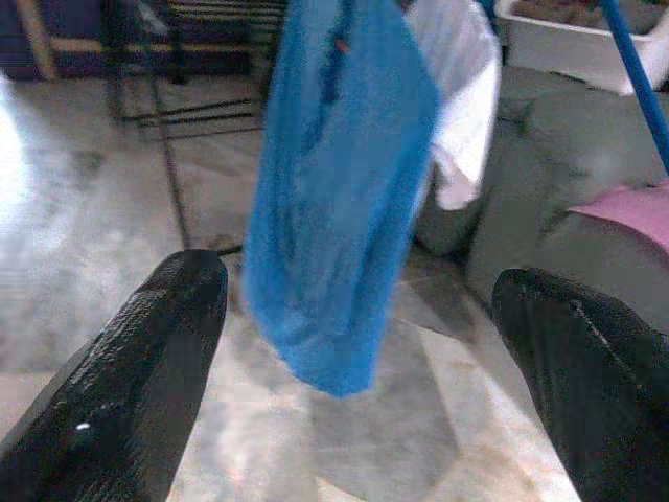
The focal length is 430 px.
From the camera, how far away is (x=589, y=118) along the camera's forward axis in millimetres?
822

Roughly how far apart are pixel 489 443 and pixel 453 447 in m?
0.082

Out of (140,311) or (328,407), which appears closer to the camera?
(140,311)

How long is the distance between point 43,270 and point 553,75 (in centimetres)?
128.0

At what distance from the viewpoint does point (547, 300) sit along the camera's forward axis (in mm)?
81

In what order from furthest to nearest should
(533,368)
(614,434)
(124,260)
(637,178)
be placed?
(124,260) → (637,178) → (533,368) → (614,434)

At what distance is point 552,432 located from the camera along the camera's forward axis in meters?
0.078

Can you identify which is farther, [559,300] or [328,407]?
[328,407]

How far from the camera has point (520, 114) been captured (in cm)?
89.6

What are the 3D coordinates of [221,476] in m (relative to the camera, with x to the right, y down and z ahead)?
(-0.206, 0.395, 0.752)

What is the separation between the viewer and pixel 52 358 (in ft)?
2.814

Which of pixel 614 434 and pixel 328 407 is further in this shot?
pixel 328 407

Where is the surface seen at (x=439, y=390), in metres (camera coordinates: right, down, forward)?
(0.227, 0.309, 0.952)

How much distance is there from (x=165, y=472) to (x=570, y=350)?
0.234 feet

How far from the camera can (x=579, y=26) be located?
0.906m

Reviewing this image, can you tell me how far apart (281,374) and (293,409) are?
0.083 meters

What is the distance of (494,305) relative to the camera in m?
0.101

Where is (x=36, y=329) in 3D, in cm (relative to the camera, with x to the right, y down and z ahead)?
(-63.4, 16.3, 89.4)

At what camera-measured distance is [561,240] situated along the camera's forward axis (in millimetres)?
855

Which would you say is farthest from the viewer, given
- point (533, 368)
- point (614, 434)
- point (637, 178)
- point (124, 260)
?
point (124, 260)

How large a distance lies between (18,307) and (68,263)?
5.99 inches

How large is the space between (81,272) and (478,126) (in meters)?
0.962

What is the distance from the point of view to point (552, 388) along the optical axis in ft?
0.256
